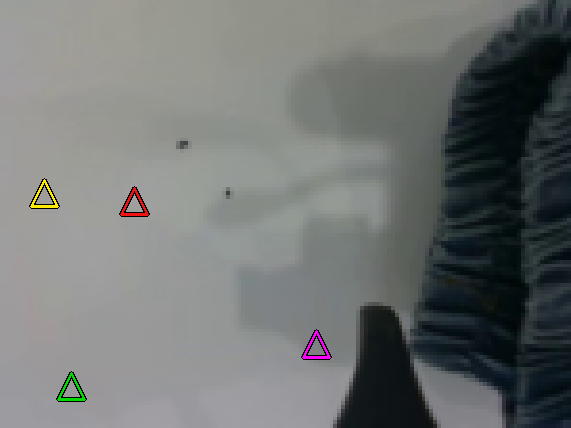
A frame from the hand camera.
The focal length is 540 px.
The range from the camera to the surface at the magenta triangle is 7.6 inches.
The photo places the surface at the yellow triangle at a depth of 8.1 inches.
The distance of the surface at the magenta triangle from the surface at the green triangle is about 3.6 inches.
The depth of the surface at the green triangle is 7.9 inches.
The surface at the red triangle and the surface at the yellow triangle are 1.4 inches apart.
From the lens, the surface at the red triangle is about 7.9 inches away.
